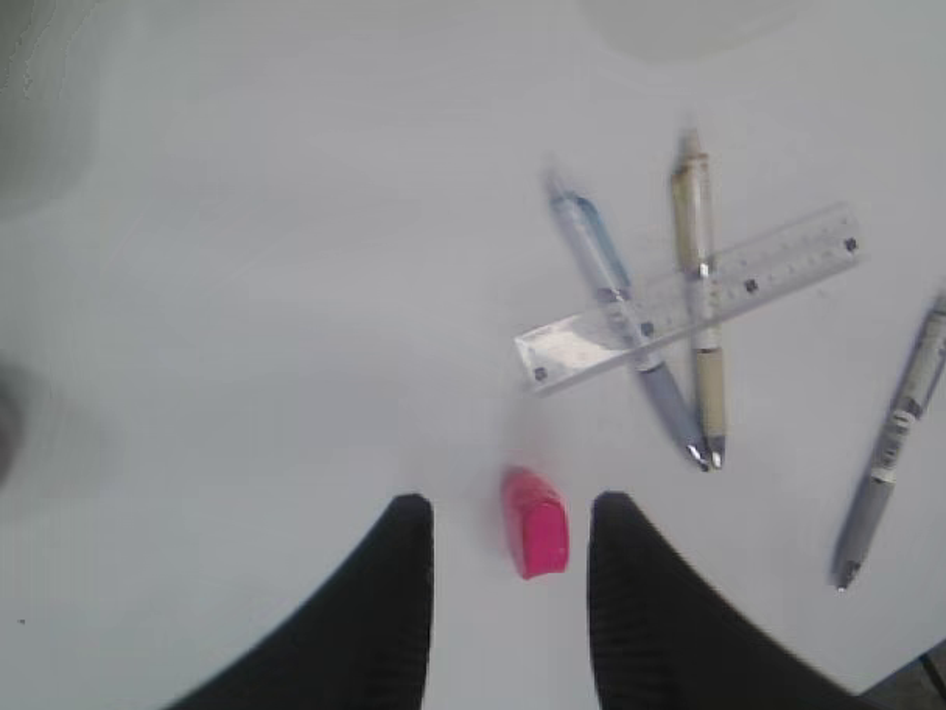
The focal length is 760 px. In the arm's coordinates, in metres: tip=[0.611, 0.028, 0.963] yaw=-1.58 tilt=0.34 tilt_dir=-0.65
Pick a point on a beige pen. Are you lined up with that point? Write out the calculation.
Beige pen: pixel (690, 182)
Going straight down, the gripper lands at: (406, 379)
Offset right in the image ~ 0.119 m
Offset up in the image ~ 0.083 m
Image right, in the arm's axes = (cos(yaw), sin(yaw)) = (cos(-1.58), sin(-1.58)) = (-0.009, -1.000)
Image up, in the arm's axes = (-sin(yaw), cos(yaw)) = (1.000, -0.009)
Move = offset right * image right + offset up * image up = 0.119 * (-0.009, -1.000) + 0.083 * (1.000, -0.009) = (0.082, -0.120) m
Target = tip + move = (0.611, 0.028) + (0.082, -0.120) = (0.693, -0.092) m
Distance to move = sqrt(0.082**2 + (-0.120)**2) = 0.145 m
Lined up (within 0.02 m)? 0.145 >= 0.02, so no
